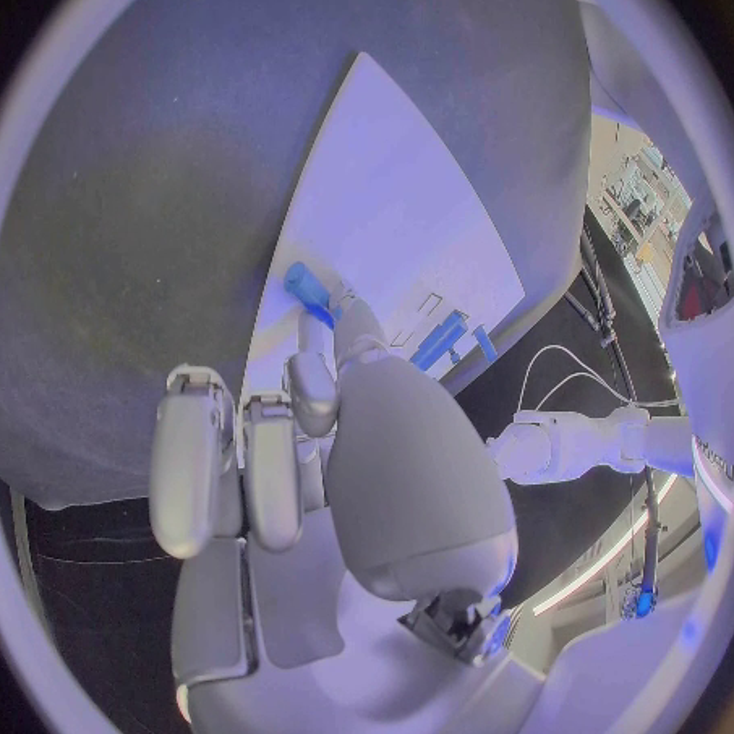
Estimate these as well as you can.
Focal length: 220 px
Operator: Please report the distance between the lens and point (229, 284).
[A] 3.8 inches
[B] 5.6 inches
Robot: [A]
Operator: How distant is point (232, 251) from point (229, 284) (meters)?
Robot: 0.016 meters
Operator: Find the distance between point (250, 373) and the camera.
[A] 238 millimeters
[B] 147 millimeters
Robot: [B]
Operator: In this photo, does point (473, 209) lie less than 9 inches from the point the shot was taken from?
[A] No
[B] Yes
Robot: [B]
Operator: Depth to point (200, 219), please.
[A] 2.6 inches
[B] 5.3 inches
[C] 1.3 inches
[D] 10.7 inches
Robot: [A]
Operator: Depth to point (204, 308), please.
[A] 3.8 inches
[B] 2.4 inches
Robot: [A]
